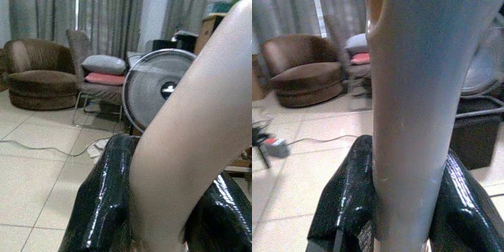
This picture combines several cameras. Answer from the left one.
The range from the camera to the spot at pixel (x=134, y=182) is 6.3 cm.
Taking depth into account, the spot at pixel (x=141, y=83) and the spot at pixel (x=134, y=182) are 92.9 cm apart.
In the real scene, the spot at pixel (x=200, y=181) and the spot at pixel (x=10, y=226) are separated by 108.4 cm, point to point.
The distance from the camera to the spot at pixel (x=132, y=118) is 98.3 cm.
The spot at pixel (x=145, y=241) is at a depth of 7.1 cm.
